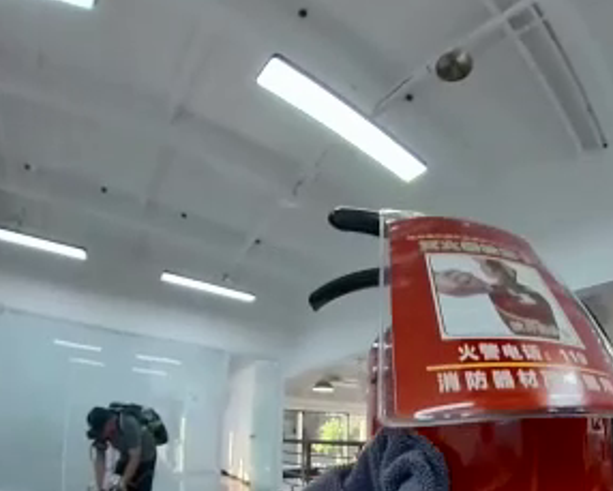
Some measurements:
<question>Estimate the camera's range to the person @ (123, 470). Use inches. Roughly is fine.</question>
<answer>Looks like 94 inches.</answer>
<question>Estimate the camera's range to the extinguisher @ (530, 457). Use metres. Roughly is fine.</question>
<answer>Maybe 0.08 metres.</answer>
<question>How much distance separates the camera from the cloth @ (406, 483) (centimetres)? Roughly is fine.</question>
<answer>Around 8 centimetres.</answer>
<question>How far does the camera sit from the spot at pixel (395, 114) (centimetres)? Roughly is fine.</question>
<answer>290 centimetres from the camera.</answer>
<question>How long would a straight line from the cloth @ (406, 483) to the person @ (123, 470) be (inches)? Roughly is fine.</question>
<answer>That's roughly 133 inches.</answer>
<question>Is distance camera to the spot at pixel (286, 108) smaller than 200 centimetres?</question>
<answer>nope</answer>
